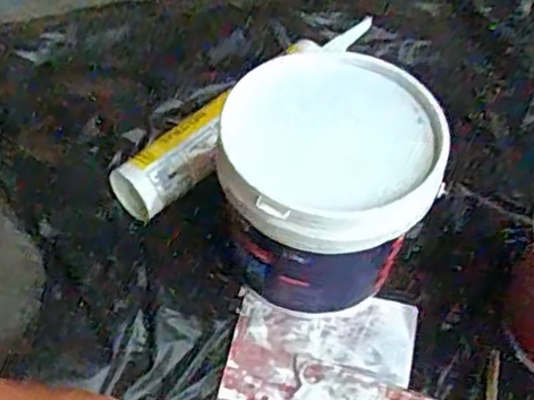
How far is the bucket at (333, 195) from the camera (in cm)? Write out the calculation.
Edge pixels: (324, 45), (324, 313)
Real size ≈ 19.0 cm
Size in the image = 313 - 45 = 268 px
Focal length ≈ 720 px
Distance = focal length * real size / size in the image = 720 * 19.0 / 268 = 51.0 cm
